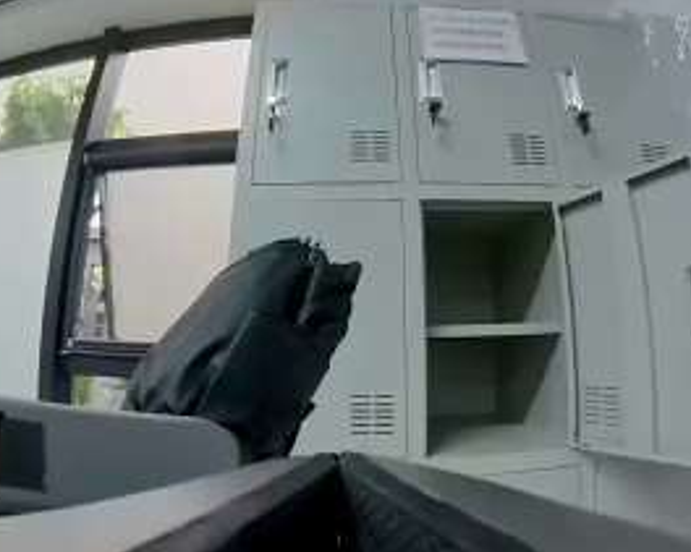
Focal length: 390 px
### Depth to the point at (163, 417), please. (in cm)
12 centimeters.

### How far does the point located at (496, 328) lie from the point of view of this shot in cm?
67 centimeters.

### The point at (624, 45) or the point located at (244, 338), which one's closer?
The point located at (244, 338).

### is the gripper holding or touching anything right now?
It doesn't look like it's holding anything; the jaw tips at the bottom have nothing visible between them.

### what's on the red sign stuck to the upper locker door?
The sign is white, not red, and its lines of text are too blurry to read.

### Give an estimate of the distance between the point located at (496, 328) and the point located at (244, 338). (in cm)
60 centimeters.

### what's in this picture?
A dark fabric bag-like item sits in front of a bank of grey metal lockers, one of them open, with a dark-framed window on the left and gripper jaws along the bottom edge.

